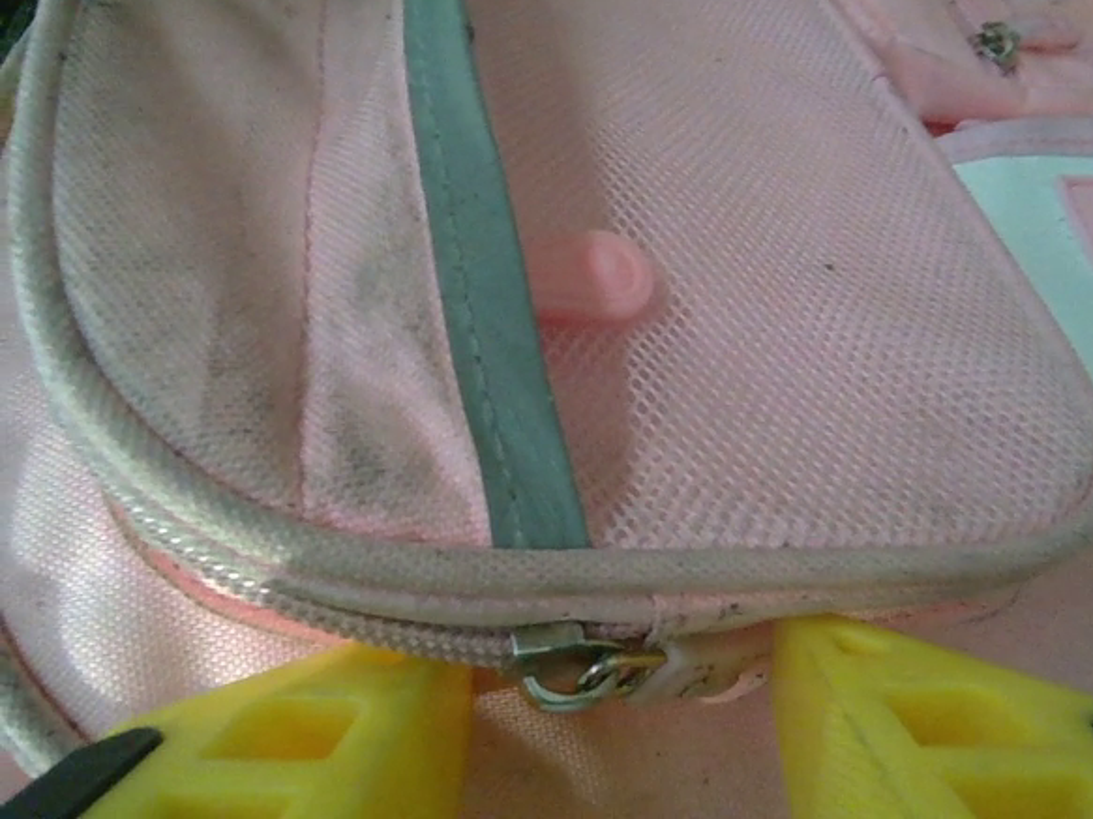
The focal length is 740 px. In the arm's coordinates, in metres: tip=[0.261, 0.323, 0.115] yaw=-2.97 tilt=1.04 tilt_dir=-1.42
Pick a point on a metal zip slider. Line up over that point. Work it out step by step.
Metal zip slider: at (568, 670)
Spot straight below the gripper: (615, 650)
Gap right in the image ≈ -0.006 m
Gap up in the image ≈ -0.005 m
Image right, in the arm's axes = (cos(yaw), sin(yaw)) = (cos(-2.97), sin(-2.97)) = (-0.985, -0.171)
Image up, in the arm's axes = (-sin(yaw), cos(yaw)) = (0.171, -0.985)
Move = gap right × image right + gap up × image up = -0.006 × (-0.985, -0.171) + (-0.005) × (0.171, -0.985) = (0.005, 0.006) m
Goal = tip + move = (0.261, 0.323) + (0.005, 0.006) = (0.266, 0.329) m
Distance to move = √(0.005² + 0.006²) = 0.008 m
Already lined up (within 0.02 m)? 0.008 < 0.02, so yes
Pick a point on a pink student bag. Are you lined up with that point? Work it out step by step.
Pink student bag: at (310, 171)
Spot straight below the gripper: (615, 650)
Gap right in the image ≈ -0.043 m
Gap up in the image ≈ 0.057 m
Image right, in the arm's axes = (cos(yaw), sin(yaw)) = (cos(-2.97), sin(-2.97)) = (-0.985, -0.171)
Image up, in the arm's axes = (-sin(yaw), cos(yaw)) = (0.171, -0.985)
Move = gap right × image right + gap up × image up = -0.043 × (-0.985, -0.171) + 0.057 × (0.171, -0.985) = (0.052, -0.049) m
Goal = tip + move = (0.261, 0.323) + (0.052, -0.049) = (0.313, 0.274) m
Distance to move = √(0.052² + (-0.049)²) = 0.071 m
Lined up (within 0.02 m)? 0.071 ≥ 0.02, so no
